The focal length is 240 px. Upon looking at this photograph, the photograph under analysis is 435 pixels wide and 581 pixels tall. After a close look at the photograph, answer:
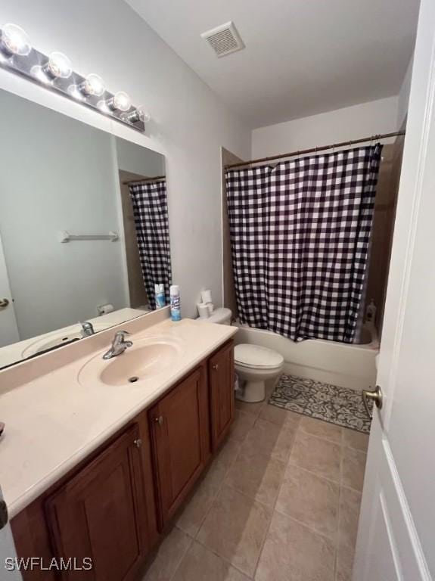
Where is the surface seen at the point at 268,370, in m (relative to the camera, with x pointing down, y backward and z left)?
(0.60, -1.81, -0.39)

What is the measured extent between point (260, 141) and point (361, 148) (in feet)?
3.94

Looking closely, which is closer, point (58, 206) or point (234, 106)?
point (58, 206)

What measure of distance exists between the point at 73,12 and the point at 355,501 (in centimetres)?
265

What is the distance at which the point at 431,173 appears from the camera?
18.4 inches

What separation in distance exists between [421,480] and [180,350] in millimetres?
966

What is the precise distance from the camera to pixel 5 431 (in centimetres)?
68

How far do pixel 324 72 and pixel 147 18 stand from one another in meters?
1.25

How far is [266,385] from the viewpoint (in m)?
2.21

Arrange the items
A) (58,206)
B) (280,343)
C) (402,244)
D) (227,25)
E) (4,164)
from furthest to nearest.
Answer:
(280,343) > (227,25) > (58,206) > (4,164) > (402,244)

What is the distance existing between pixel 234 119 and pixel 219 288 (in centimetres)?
161

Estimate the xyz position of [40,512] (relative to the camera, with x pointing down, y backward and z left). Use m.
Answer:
(0.54, -0.58, 0.43)

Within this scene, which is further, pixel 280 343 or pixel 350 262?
pixel 280 343

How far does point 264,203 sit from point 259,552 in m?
2.23

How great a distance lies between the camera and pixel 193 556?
1054 millimetres

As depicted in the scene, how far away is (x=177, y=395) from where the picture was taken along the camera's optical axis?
1023mm

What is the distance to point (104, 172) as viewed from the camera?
1.22 meters

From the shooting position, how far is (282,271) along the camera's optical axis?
2.17m

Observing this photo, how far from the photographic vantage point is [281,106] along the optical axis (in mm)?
2164

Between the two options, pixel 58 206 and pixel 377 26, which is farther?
pixel 377 26

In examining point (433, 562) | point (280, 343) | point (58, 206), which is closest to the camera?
point (433, 562)

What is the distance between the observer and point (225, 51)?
152cm

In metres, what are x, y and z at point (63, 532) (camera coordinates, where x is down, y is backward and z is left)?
(0.63, -0.62, 0.40)
